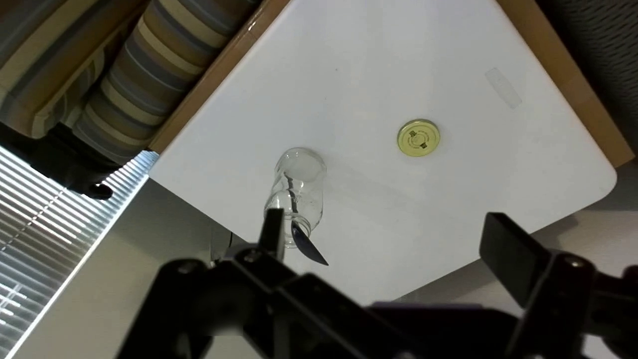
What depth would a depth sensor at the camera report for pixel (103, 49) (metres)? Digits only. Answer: 0.620
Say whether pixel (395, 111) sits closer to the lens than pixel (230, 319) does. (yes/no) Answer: no
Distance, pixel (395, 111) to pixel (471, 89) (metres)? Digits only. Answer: 0.115
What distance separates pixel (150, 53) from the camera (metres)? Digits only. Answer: 0.598
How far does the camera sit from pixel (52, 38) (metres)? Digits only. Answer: 0.563
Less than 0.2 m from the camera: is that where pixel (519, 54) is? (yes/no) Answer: no
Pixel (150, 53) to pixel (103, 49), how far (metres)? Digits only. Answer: 0.094
